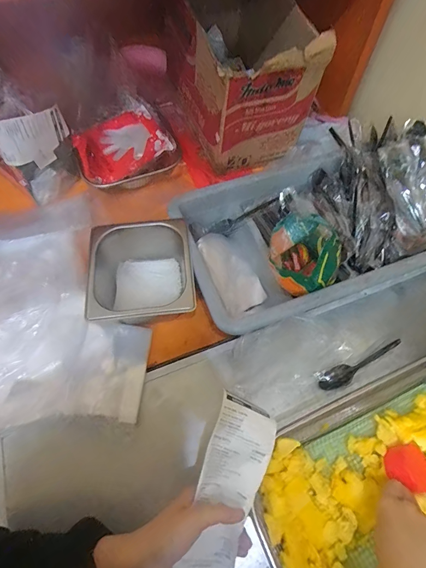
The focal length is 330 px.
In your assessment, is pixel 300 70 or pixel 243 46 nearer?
pixel 300 70

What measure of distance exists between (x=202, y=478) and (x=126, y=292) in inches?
12.66

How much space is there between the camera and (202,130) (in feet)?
2.391

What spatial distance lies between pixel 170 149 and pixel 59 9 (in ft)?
0.901

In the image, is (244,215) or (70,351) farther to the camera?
(244,215)

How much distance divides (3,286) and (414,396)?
649mm

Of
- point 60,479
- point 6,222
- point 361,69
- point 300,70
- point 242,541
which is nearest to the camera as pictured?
point 242,541

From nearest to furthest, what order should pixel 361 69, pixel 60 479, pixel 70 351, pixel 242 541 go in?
pixel 242 541
pixel 60 479
pixel 70 351
pixel 361 69

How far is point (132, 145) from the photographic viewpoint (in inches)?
25.93

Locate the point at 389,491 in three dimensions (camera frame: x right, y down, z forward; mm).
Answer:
(202, 238, 374)

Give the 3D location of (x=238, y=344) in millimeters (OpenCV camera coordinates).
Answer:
(40, 96, 512)

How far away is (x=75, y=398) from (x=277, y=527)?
304 millimetres

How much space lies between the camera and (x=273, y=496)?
38.5cm

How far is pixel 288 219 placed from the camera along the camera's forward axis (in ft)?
1.646

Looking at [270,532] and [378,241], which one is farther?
[378,241]

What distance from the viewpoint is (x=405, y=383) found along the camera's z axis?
48.2 cm

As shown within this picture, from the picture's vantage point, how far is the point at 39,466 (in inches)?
17.02

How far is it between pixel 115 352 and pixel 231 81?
0.477 metres

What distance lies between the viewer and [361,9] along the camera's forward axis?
2.075 feet

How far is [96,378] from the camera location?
0.479 meters

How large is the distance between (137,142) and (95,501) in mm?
616

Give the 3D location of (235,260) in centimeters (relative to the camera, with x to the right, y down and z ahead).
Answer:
(4.1, -4.3, 59.5)

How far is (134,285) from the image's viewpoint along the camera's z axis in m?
0.577
